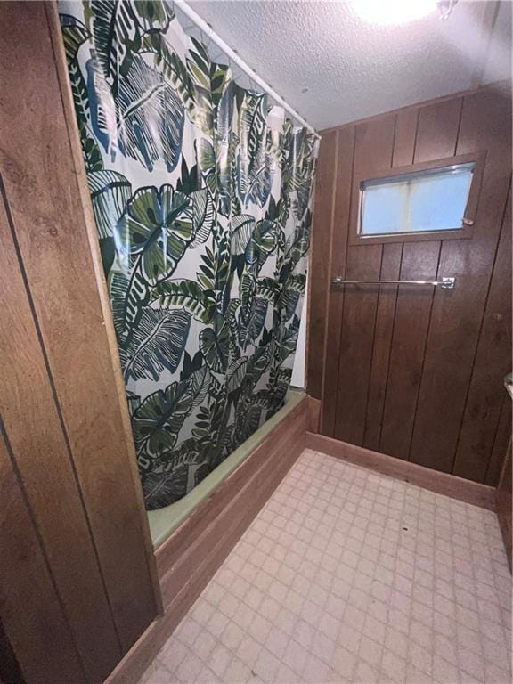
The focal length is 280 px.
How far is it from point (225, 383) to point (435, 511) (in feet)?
4.26

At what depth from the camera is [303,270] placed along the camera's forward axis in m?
1.62

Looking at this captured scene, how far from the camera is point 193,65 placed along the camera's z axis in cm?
85

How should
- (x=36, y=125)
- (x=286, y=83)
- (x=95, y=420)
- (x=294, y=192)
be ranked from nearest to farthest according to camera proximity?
1. (x=36, y=125)
2. (x=95, y=420)
3. (x=286, y=83)
4. (x=294, y=192)

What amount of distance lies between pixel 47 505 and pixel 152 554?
418 mm

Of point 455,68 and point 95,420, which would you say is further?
point 455,68

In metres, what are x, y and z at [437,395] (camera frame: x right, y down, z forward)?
(0.96, 0.28, 1.47)

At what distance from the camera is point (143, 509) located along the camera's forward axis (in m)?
0.80

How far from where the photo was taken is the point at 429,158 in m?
1.27

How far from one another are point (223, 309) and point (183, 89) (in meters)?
0.69

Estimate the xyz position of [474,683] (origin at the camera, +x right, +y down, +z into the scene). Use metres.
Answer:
(0.68, 1.06, 0.86)

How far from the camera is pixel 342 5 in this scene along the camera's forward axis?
0.80 meters

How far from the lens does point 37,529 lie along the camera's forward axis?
568 millimetres

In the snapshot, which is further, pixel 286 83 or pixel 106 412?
pixel 286 83

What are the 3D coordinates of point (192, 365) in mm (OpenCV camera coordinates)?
(-240, 89, 1051)

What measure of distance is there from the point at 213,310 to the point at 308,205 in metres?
0.90

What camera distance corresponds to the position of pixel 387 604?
1064 millimetres

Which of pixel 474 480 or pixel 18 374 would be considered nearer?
pixel 18 374

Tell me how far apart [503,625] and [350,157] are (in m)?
2.07

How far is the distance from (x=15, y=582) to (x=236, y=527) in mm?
913

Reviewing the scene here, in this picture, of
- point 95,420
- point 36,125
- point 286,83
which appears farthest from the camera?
point 286,83

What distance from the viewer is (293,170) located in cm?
136

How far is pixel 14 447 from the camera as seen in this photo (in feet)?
1.70
